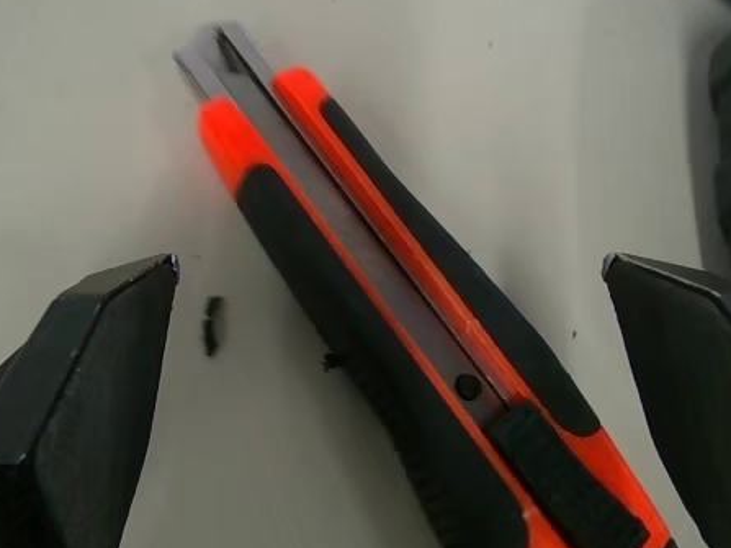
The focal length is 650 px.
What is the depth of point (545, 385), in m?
0.11
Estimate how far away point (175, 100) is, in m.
0.13
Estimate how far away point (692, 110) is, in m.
0.17
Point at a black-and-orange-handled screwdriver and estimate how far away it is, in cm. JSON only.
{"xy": [540, 512], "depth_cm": 10.2}
